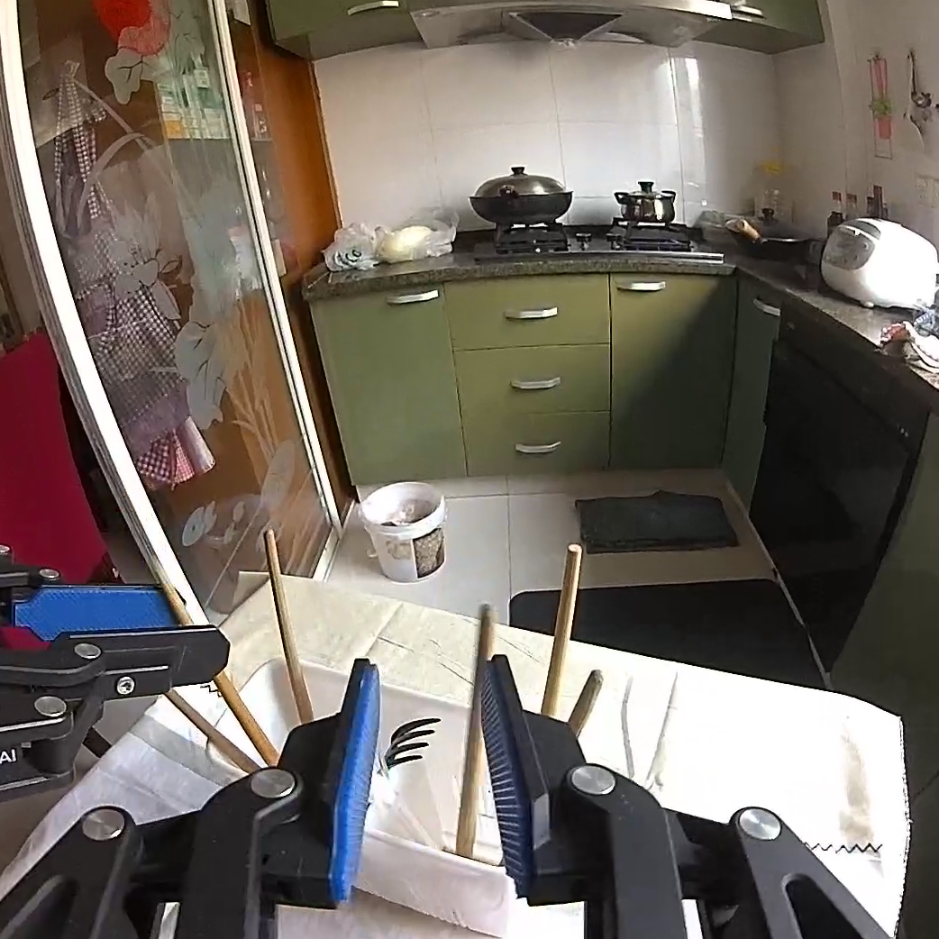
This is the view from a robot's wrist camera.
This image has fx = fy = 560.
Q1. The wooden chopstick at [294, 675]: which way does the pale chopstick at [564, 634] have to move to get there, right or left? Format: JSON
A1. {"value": "left"}

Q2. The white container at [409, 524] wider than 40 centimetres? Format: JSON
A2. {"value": false}

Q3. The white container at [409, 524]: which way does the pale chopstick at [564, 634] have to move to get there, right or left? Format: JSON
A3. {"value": "left"}

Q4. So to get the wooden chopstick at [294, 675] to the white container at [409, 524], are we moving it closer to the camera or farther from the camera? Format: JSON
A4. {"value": "farther"}

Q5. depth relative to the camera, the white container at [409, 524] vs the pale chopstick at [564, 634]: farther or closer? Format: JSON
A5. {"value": "farther"}

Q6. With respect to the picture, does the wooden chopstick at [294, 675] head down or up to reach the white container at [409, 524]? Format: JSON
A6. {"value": "up"}

